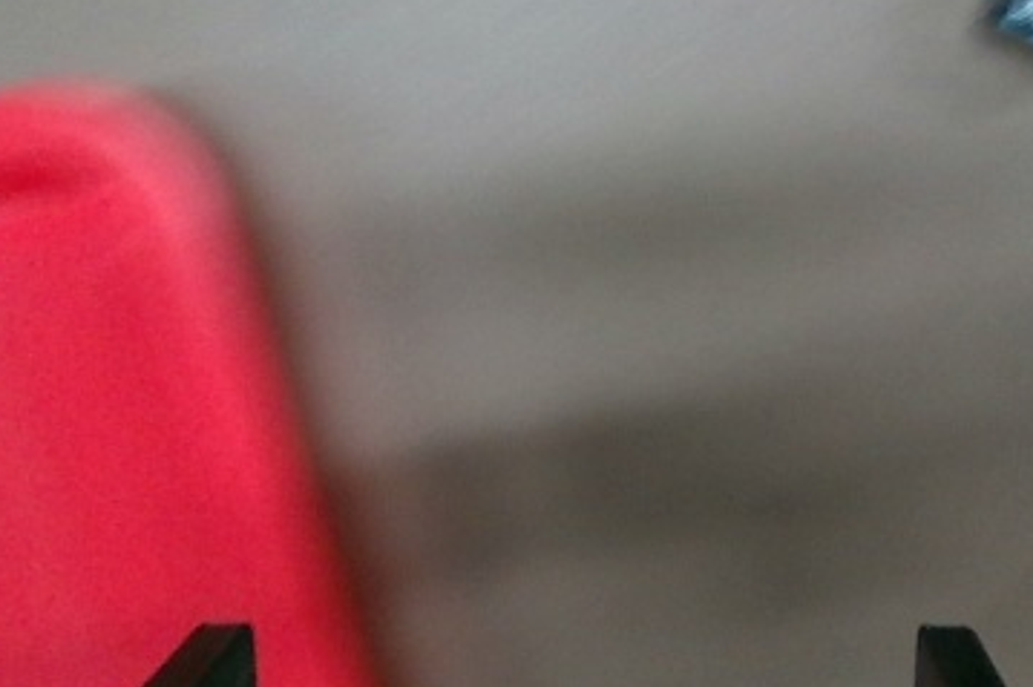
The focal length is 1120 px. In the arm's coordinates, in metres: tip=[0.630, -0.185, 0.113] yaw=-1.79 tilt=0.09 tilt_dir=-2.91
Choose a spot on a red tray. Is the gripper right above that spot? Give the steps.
Red tray: pixel (21, 458)
Going straight down, the gripper lands at: (600, 398)
Gap right in the image ≈ -0.144 m
Gap up in the image ≈ -0.008 m
Image right, in the arm's axes = (cos(yaw), sin(yaw)) = (cos(-1.79), sin(-1.79)) = (-0.217, -0.976)
Image up, in the arm's axes = (-sin(yaw), cos(yaw)) = (0.976, -0.217)
Move = gap right × image right + gap up × image up = -0.144 × (-0.217, -0.976) + (-0.008) × (0.976, -0.217) = (0.023, 0.142) m
Goal = tip + move = (0.630, -0.185) + (0.023, 0.142) = (0.653, -0.043) m
Distance to move = √(0.023² + 0.142²) = 0.144 m
Lined up (within 0.02 m)? 0.144 ≥ 0.02, so no
